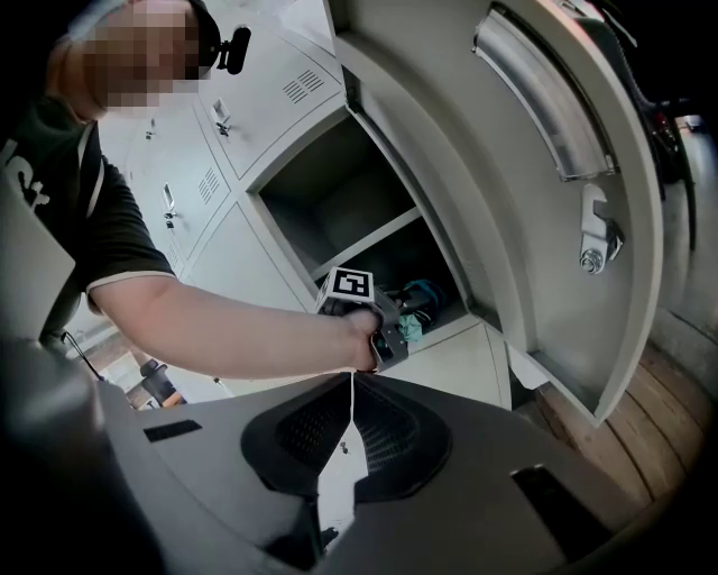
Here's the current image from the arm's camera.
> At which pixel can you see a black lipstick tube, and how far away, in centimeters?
can't see any black lipstick tube
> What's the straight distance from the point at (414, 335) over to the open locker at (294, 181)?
45.4 cm
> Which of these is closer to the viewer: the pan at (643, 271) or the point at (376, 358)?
not in this picture
